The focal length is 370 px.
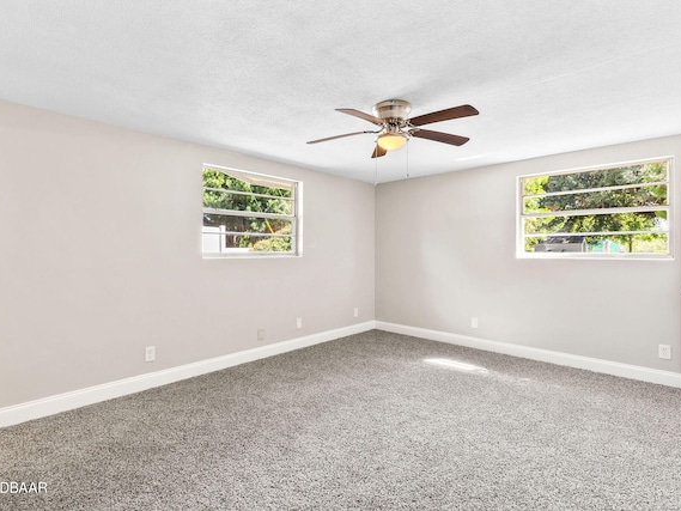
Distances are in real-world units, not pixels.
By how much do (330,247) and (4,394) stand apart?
357cm

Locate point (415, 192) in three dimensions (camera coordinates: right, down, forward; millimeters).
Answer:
(1080, -911, 5291)

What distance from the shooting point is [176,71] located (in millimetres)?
2156

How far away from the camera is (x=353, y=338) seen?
5184 mm

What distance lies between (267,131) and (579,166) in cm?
325

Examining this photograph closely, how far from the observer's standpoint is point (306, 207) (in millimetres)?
4758

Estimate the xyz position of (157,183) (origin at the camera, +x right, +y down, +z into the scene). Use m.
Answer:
(-1.70, -0.67, 3.38)

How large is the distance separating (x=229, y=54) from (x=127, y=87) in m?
0.89

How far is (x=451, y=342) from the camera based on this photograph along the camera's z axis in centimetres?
492

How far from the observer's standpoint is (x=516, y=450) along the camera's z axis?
7.57 feet

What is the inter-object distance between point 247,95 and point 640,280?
394 cm

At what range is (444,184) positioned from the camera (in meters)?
4.99

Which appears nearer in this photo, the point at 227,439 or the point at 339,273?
the point at 227,439

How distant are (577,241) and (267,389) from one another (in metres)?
3.60

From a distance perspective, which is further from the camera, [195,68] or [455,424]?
[455,424]

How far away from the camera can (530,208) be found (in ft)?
14.4

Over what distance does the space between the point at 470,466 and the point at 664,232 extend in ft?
10.0

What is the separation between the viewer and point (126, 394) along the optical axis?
10.3 ft

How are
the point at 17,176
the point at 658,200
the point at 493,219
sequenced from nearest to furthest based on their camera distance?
the point at 17,176 → the point at 658,200 → the point at 493,219

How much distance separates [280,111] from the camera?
2816 mm

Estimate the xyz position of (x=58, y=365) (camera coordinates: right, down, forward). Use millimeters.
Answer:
(-2187, 853, 2798)

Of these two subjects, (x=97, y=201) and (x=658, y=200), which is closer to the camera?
(x=97, y=201)

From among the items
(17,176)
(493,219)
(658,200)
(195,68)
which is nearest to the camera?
(195,68)
